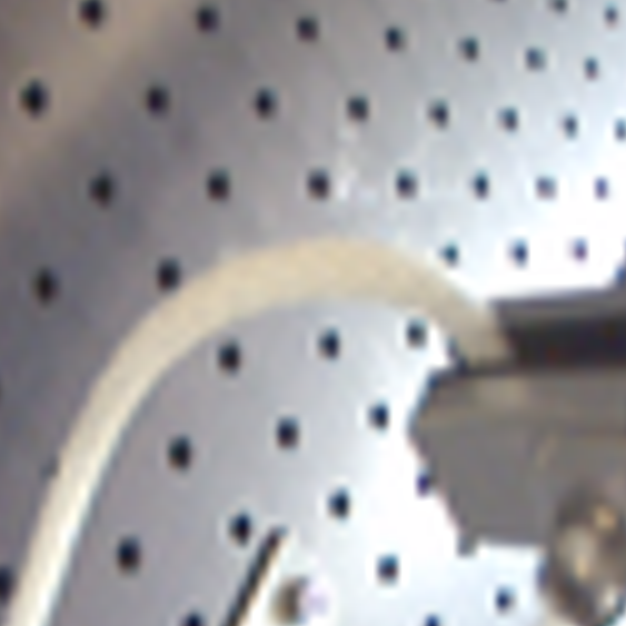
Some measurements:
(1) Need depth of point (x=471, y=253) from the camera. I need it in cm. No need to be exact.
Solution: The camera is 34 cm from point (x=471, y=253).
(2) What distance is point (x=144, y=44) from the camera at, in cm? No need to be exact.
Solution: 27 cm or so.
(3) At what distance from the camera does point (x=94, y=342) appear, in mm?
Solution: 256 mm or so.
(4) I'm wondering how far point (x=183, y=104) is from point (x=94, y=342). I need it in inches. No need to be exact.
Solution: I'd say 2 in.
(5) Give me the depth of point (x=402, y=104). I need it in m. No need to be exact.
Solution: Roughly 0.33 m from the viewpoint.
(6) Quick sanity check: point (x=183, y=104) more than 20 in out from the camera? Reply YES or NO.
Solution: NO
